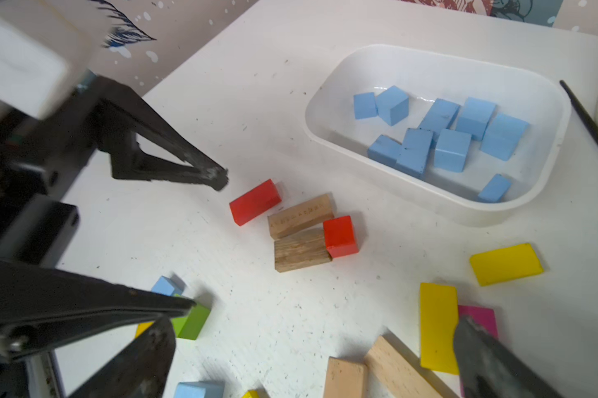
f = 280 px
Tell me whether the white tray at (430, 75) has to head closer to the camera or farther from the camera to reach the yellow block at (438, 297).
A: farther
B: closer

B

If someone slid the white tray at (430, 75) over to the yellow block at (438, 297), would it travel up or down in the frame?
A: down
B: up

A

Would moving right or moving left take the gripper away from the white tray at (430, 75)?
A: right
B: left

B

What direction should the gripper shift laterally to get closer to the yellow block at (438, 297)?
A: left
B: right

B

